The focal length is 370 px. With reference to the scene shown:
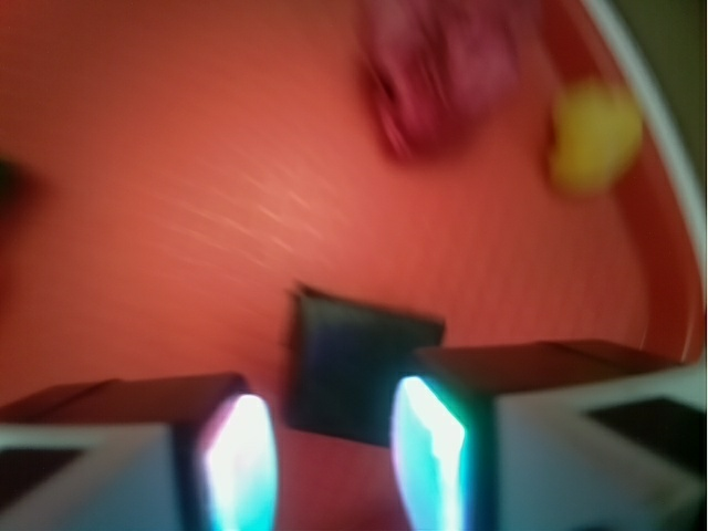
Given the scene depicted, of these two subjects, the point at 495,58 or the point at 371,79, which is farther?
the point at 371,79

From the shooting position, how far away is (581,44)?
0.433 ft

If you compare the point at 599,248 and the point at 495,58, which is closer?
the point at 495,58

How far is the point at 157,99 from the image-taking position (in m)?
0.13

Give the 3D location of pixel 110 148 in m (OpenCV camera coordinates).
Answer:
(-0.084, -0.045, 0.130)

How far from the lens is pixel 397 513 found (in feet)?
0.44

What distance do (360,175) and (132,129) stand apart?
8.7cm

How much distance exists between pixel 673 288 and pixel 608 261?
0.090ft

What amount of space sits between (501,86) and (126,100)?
13.1cm

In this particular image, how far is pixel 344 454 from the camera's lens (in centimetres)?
13.4

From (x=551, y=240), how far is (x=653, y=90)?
3.96 inches

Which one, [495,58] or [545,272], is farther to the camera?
[545,272]

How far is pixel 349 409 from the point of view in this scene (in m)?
0.12

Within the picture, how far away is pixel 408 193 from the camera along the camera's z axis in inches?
5.52

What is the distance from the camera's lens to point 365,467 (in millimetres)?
134

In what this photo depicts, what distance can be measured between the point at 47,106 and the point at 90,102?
0.057 feet

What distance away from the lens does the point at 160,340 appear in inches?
5.14

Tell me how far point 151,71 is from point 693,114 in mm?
240

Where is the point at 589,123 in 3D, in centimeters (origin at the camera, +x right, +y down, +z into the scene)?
(9.0, -5.2, 12.3)

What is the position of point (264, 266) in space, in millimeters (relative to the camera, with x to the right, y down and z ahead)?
(-26, -2, 135)

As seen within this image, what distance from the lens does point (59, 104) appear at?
0.422 ft
